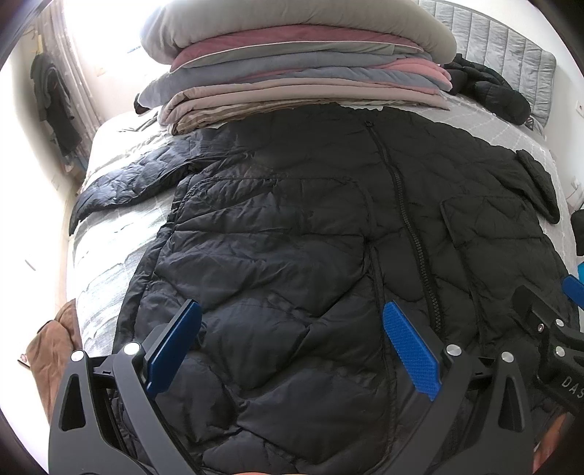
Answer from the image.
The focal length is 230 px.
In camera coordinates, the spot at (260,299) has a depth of 17.8cm.
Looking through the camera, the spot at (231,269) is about 19.3cm away.
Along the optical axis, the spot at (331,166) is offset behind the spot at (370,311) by 11.9cm.
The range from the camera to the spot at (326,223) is 21.8cm.
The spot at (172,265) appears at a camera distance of 20.2cm.
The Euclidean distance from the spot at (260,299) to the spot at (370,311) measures 9.0cm.
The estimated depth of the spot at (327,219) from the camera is 22.1cm.
